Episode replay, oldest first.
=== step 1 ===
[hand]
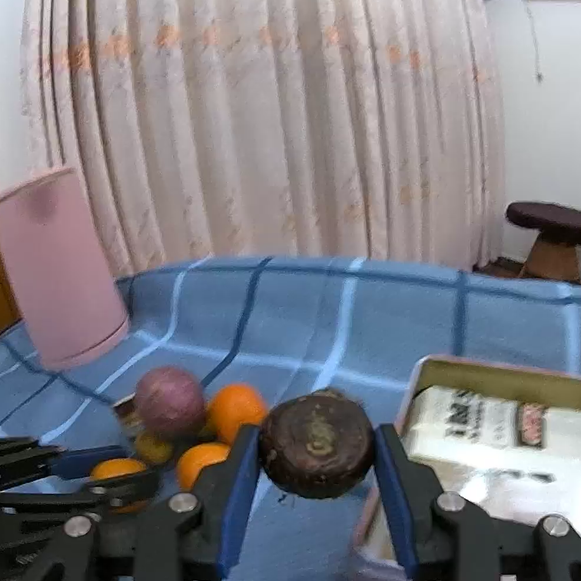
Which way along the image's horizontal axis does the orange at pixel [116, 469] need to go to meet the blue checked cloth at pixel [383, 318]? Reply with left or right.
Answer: right
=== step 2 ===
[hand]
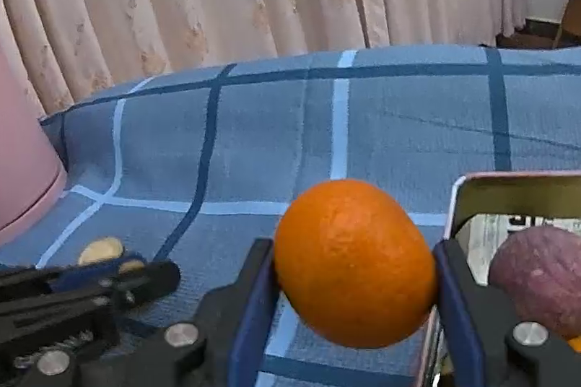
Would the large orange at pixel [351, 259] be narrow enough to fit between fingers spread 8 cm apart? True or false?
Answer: True
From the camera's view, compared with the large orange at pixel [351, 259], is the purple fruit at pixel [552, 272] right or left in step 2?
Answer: right
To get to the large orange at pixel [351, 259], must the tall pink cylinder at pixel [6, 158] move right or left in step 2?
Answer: right
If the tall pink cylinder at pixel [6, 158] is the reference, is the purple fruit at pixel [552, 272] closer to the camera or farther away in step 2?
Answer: closer
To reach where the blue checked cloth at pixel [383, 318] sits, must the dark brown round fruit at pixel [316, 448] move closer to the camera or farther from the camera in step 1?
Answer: farther
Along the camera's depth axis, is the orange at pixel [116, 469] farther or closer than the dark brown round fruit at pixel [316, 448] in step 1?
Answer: farther
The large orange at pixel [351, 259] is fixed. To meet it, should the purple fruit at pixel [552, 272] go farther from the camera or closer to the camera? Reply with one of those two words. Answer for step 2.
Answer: closer
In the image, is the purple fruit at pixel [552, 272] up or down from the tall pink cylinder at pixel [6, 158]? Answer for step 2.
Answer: down
